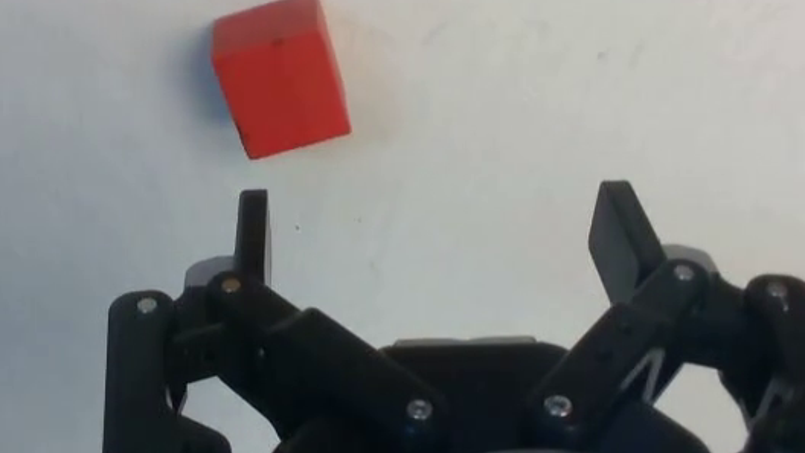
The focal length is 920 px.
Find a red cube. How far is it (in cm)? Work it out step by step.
Location: (282, 75)
Opposite edges: (259, 6), (298, 149)
Apparent size = √((298 − 259)² + (149 − 6)²) = 148 px
Real size ≈ 6.9 cm
Depth = focal length × real size / apparent size = 920 × 6.9 / 148 = 42.9 cm
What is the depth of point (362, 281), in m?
0.515
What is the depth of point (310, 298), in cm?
52.1
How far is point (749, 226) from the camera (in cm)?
50.4
